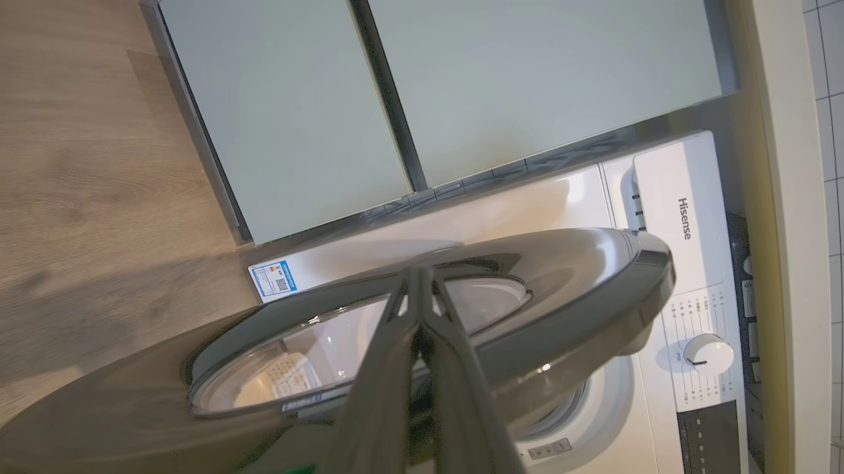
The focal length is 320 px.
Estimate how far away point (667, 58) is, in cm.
33.1
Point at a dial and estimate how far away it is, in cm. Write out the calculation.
Position in the image: (709, 352)
Edge pixels: (695, 368), (723, 340)
Span in the image = √((723 - 695)² + (368 - 340)²) = 40 px
Actual span ≈ 5.2 cm
Distance = focal length × actual span / span in the image = 320 × 5.2 / 40 = 41.6 cm
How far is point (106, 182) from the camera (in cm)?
53.1
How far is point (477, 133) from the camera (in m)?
0.421
